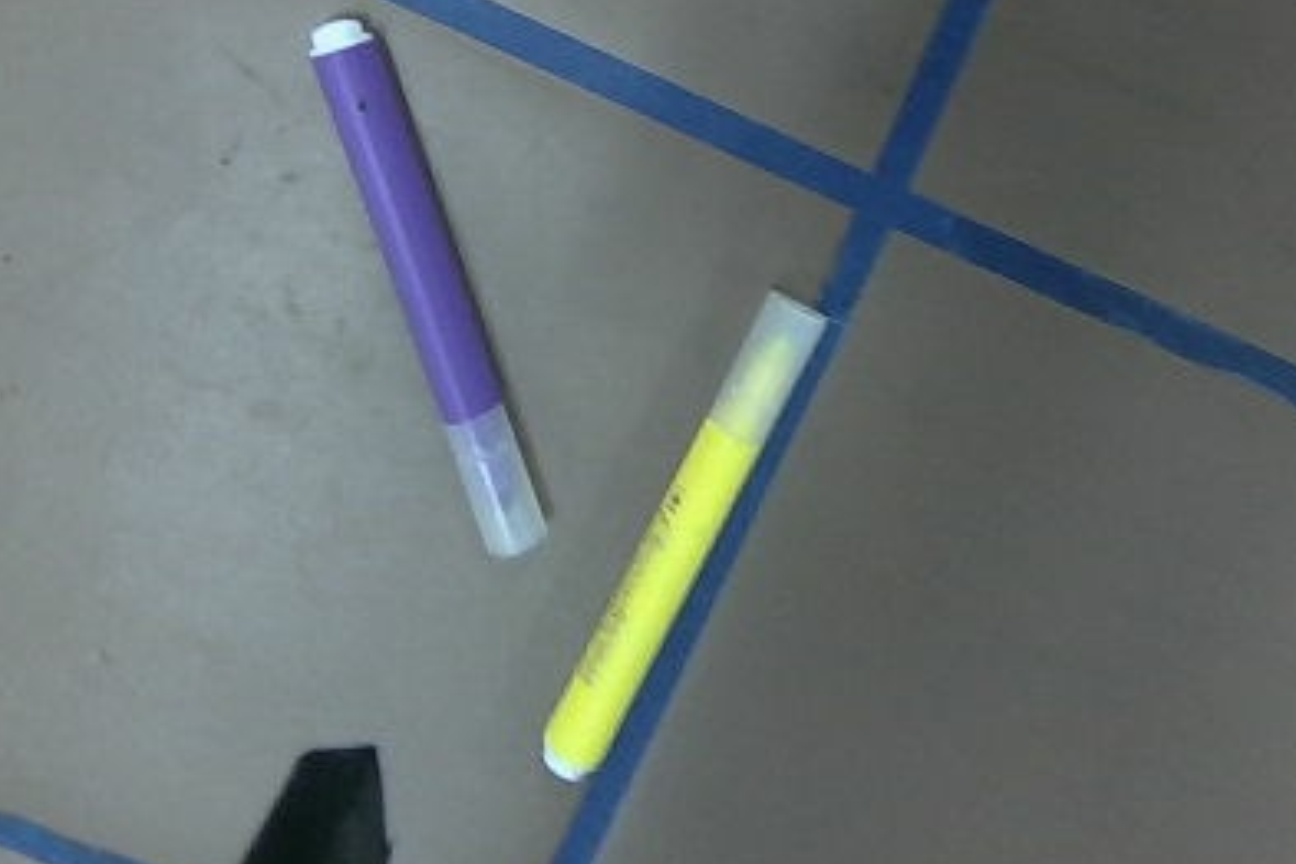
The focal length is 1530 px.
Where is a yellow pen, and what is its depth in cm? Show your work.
Location: (717, 466)
Opposite edges: (558, 774), (798, 305)
Size in pixels = √((798 − 558)² + (774 − 305)²) = 527 px
Physical size ≈ 13.3 cm
Distance = focal length × physical size ÷ size in pixels = 1530 × 13.3 ÷ 527 = 38.6 cm
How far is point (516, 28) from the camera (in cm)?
36.4
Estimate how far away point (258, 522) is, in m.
0.381
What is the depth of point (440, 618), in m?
0.388
